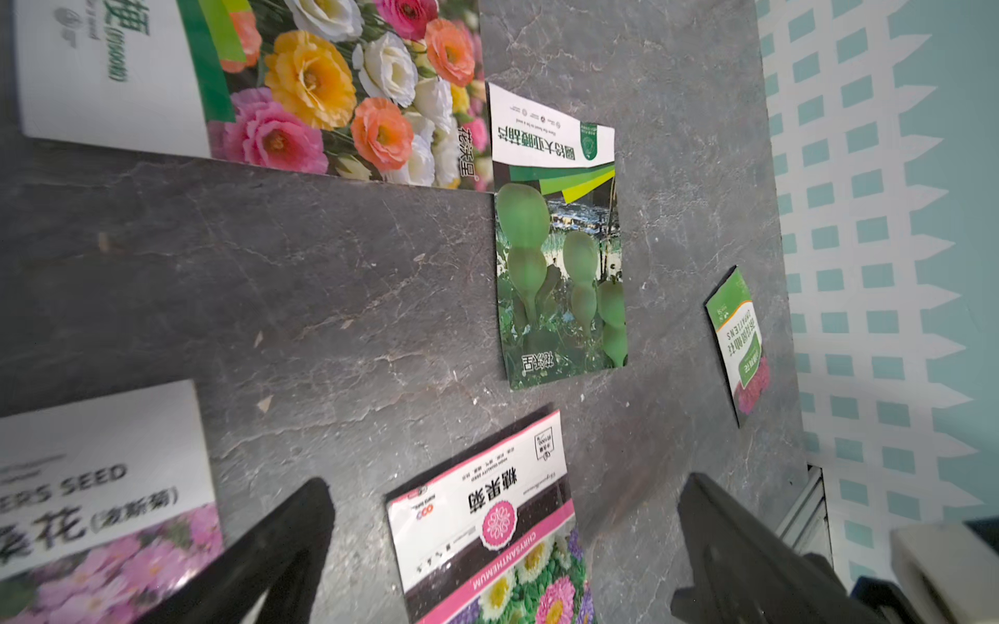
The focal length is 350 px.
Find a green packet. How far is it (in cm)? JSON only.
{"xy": [560, 278], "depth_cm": 24.1}
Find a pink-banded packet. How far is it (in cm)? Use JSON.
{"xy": [109, 514], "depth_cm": 11.1}
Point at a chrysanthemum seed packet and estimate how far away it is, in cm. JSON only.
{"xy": [484, 527], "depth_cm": 19.3}
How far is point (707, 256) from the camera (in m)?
0.377
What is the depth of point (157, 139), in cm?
12.5
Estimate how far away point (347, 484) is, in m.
0.154
